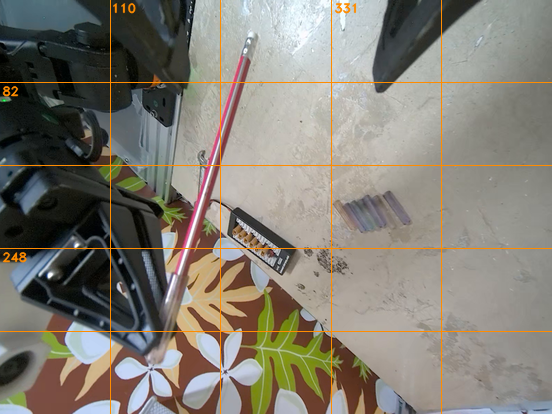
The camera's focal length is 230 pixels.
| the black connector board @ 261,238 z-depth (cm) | 44.1 |
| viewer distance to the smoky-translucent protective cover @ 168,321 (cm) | 13.4 |
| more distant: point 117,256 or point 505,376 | point 505,376 |
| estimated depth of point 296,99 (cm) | 30.6 |
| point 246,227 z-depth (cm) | 44.8 |
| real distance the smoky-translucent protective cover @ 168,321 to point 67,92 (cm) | 31.7 |
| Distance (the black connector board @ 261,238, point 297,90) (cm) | 24.7 |
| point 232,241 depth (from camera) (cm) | 60.6 |
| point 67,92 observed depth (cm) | 29.1 |
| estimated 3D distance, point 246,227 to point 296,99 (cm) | 23.6 |
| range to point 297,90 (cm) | 30.0 |
